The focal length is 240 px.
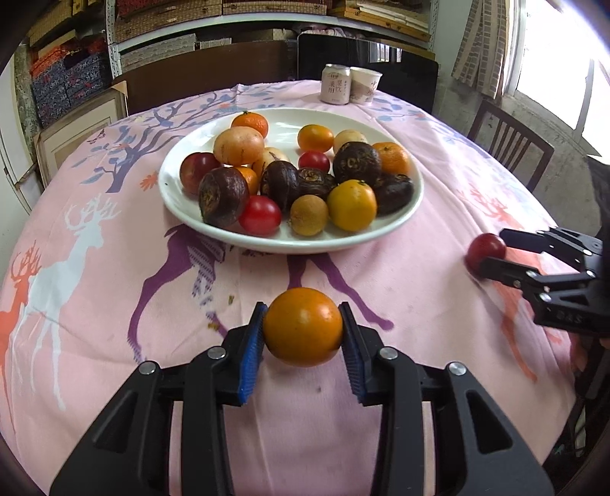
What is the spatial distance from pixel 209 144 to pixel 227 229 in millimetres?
153

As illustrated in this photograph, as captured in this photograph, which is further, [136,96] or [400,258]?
[136,96]

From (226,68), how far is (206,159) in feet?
3.530

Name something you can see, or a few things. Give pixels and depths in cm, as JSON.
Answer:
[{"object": "red fruit", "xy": [484, 248], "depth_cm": 15.3}, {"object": "paper cup", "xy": [364, 86], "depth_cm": 40.5}, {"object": "white plate", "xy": [412, 206], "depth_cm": 16.4}, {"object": "drink can", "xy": [334, 84], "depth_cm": 39.6}, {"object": "small orange", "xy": [303, 324], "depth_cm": 9.3}]

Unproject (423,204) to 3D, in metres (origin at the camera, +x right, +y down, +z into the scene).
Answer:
(0.130, -0.050, 0.223)

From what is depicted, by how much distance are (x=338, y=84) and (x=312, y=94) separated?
92 mm

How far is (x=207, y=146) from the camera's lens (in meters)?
0.240

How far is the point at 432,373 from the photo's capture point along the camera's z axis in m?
0.069

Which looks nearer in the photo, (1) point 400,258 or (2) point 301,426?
(2) point 301,426

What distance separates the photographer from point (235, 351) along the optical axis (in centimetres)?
8.0

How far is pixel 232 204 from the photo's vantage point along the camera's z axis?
0.135m

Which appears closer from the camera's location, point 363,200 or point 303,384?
point 303,384

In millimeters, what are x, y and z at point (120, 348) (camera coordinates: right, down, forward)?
(-121, 65, 112)

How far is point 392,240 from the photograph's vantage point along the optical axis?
187 millimetres

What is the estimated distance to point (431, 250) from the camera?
7.19 inches

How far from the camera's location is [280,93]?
0.461 meters

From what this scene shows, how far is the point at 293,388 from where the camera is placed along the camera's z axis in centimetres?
11.3

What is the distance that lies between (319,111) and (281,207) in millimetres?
205
